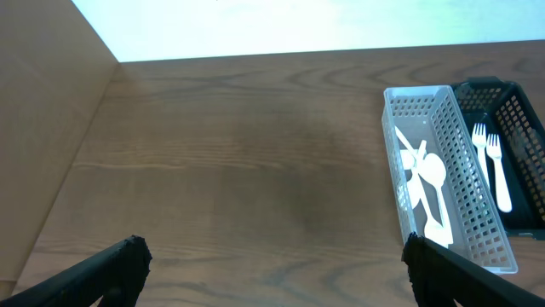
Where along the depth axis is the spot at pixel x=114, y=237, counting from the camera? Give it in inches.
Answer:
around 21.9 inches
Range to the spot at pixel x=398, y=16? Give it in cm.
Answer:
around 64.4 centimeters
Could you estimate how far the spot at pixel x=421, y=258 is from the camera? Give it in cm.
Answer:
around 8.6 centimeters
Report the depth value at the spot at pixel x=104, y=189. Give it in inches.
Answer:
around 24.1 inches
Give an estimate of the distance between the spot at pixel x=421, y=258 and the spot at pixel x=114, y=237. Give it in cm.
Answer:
around 61.3 centimeters
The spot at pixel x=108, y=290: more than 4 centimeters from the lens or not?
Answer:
yep
